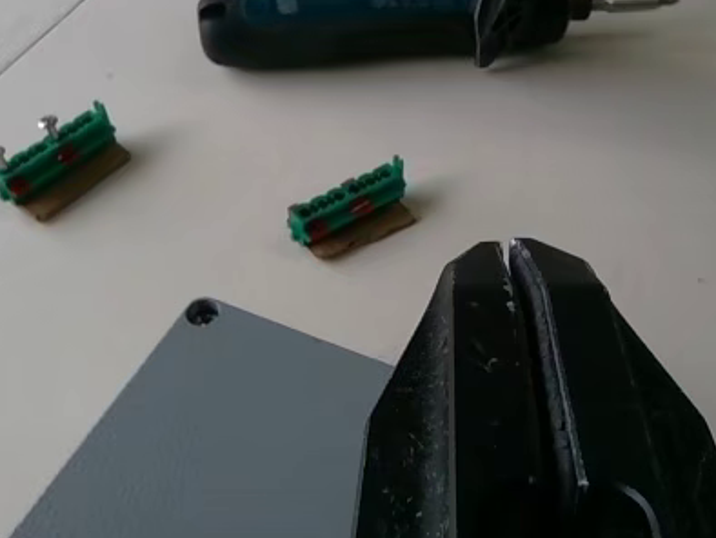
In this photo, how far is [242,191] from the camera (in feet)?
0.911

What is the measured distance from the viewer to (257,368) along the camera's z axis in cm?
16.5

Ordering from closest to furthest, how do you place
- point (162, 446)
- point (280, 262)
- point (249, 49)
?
point (162, 446), point (280, 262), point (249, 49)

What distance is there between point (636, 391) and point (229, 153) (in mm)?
247

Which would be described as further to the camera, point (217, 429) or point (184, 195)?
point (184, 195)

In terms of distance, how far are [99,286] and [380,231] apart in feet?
0.318

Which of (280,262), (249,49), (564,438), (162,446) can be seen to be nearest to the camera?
(564,438)

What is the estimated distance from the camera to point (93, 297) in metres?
0.247

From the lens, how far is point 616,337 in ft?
0.225

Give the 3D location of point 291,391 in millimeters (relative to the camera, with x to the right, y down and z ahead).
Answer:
(-14, 26, 161)

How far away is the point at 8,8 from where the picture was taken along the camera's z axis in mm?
353

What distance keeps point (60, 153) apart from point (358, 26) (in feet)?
0.433

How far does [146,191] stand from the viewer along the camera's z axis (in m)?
0.278

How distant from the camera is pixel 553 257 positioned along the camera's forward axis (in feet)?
0.266

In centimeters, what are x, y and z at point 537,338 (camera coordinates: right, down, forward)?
(1.8, 0.7, 7.1)

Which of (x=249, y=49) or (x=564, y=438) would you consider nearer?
(x=564, y=438)

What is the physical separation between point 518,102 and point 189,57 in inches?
6.01

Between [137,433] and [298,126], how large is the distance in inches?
6.90

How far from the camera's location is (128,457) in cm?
15.3

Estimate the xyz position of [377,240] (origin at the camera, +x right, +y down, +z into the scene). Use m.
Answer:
(0.007, -0.011, 0.261)

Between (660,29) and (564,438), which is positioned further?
(660,29)

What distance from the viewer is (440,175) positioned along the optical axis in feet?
0.929

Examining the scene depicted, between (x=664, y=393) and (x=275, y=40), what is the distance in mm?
275
